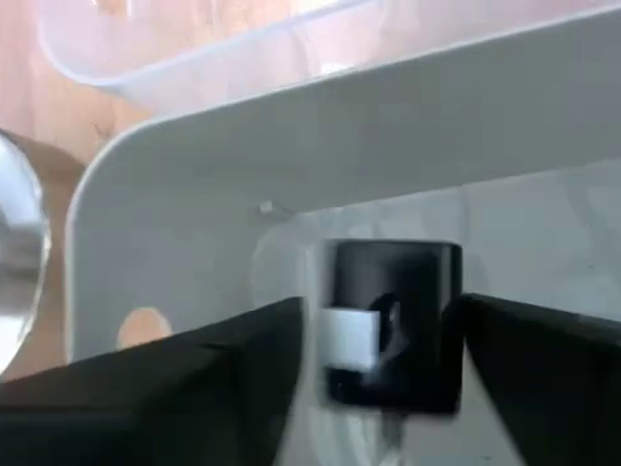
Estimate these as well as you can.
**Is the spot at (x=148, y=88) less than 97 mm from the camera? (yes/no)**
no

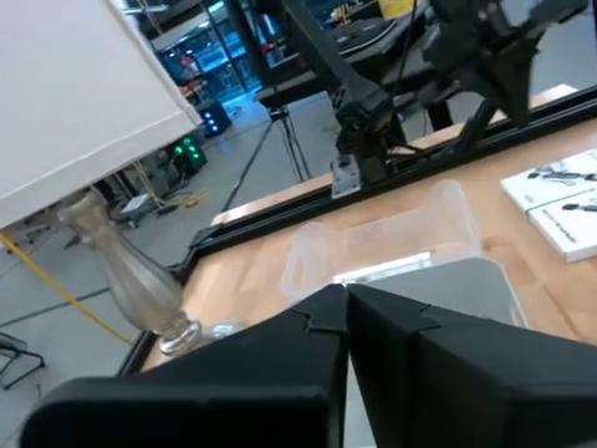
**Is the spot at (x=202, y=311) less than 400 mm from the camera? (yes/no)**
no

